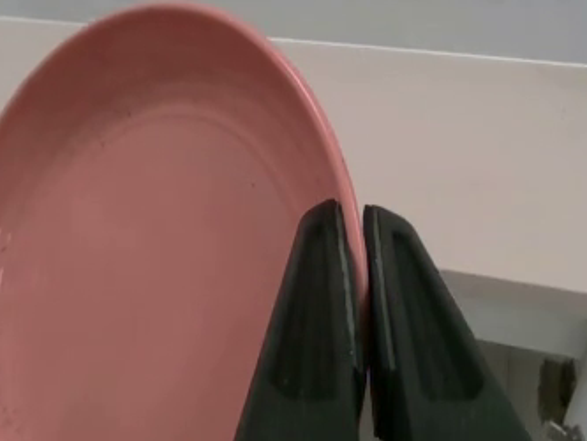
- Does point [566, 401] sit beyond the 30 cm mark from the camera? Return a boolean.
- True
- the depth at point [406, 9]?
- 84.5 cm
- Estimate the distance from the camera to point [215, 325].
- 16.0 cm
- Tell me if point [104, 383] is beyond 37 cm from the camera. Return a boolean.
- False
- I need to know which of point [540, 124] and point [362, 290] is farther from the camera.
- Point [540, 124]
- Point [222, 209] is how far from the camera?
- 16.4 cm
